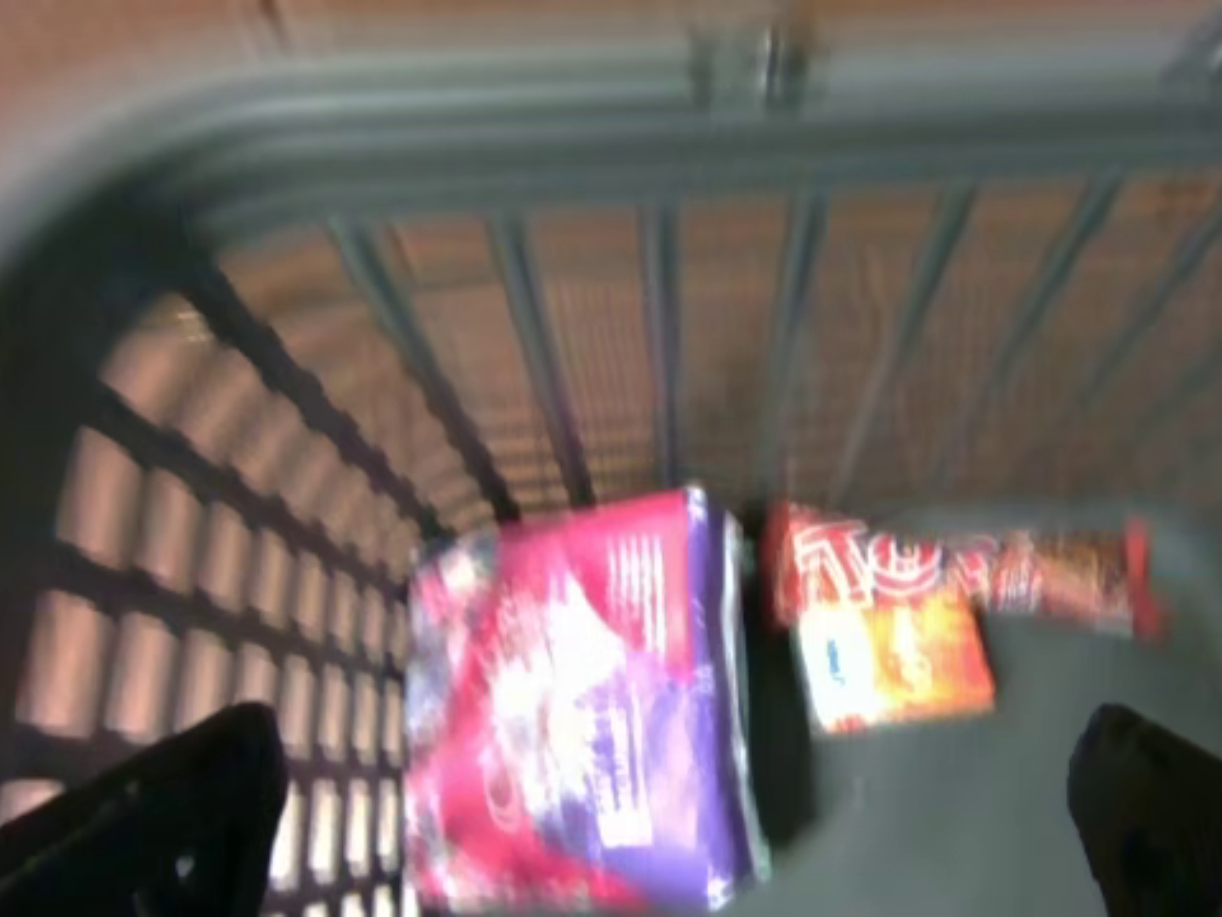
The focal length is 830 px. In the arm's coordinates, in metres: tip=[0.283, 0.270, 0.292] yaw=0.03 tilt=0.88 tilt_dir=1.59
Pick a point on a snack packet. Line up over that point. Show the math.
Snack packet: pixel (579, 793)
Spot straight below the gripper: (660, 805)
Gap right in the image ≈ -0.027 m
Gap up in the image ≈ 0.004 m
Image right, in the arm's axes = (cos(yaw), sin(yaw)) = (cos(0.03), sin(0.03)) = (1.000, 0.030)
Image up, in the arm's axes = (-sin(yaw), cos(yaw)) = (-0.030, 1.000)
Move = gap right · image right + gap up · image up = -0.027 · (1.000, 0.030) + 0.004 · (-0.030, 1.000) = (-0.027, 0.003) m
Goal = tip + move = (0.283, 0.270) + (-0.027, 0.003) = (0.256, 0.273) m
Length of the move = √((-0.027)² + 0.003²) = 0.027 m
Already lined up (within 0.02 m)? 0.027 ≥ 0.02, so no
